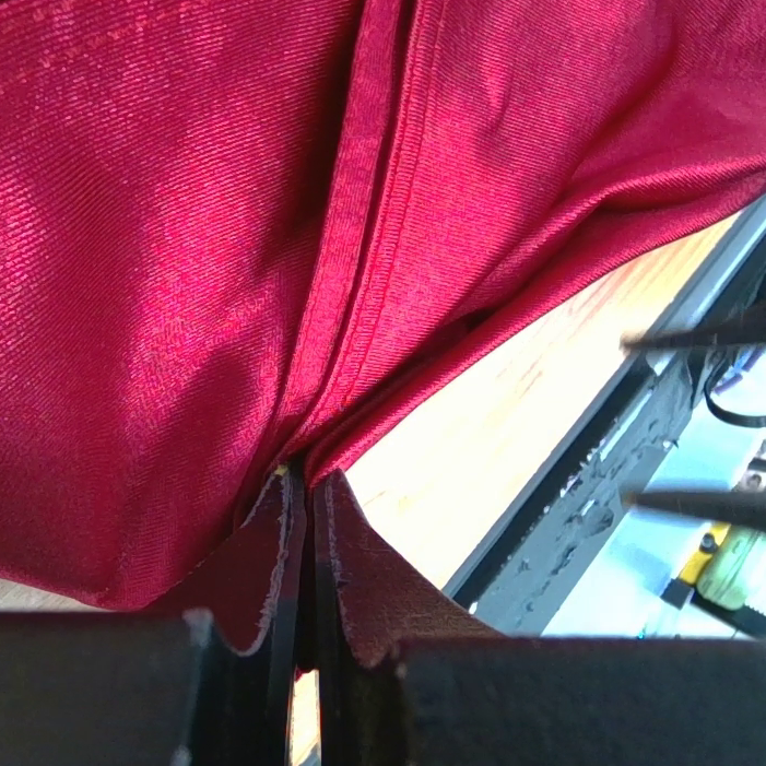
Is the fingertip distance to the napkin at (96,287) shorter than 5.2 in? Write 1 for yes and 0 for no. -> 1
